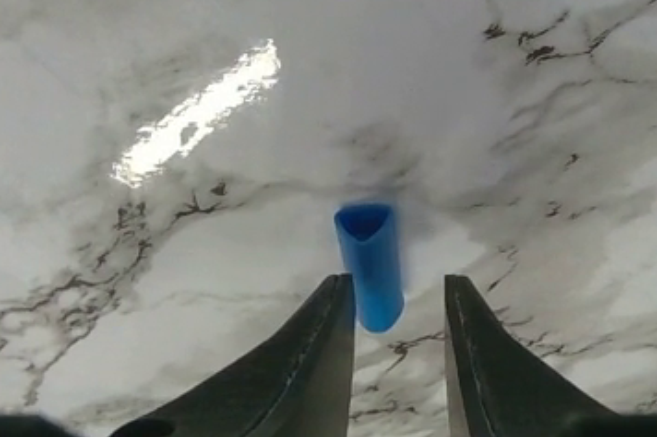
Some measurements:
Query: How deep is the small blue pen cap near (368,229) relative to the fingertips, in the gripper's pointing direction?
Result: Estimated 14 millimetres.
